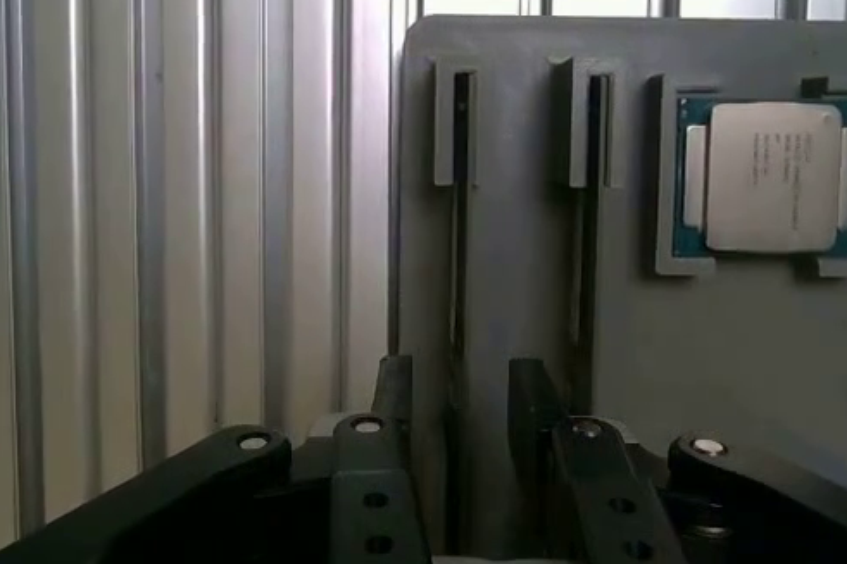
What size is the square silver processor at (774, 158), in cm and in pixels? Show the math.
Real size ≈ 4.2 cm
Endpoints: (772, 253), (776, 103)
Apparent size = √((776 − 772)² + (253 − 103)²) = 150 px
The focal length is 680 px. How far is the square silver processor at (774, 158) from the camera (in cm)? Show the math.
Distance = focal length × real size / apparent size = 680 × 4.2 / 150 = 19.0 cm
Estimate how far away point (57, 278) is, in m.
0.214
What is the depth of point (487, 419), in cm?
20.7
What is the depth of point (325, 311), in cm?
21.5
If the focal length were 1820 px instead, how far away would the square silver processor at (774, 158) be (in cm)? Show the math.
Distance = focal length × real size / apparent size = 1820 × 4.2 / 150 = 51.0 cm
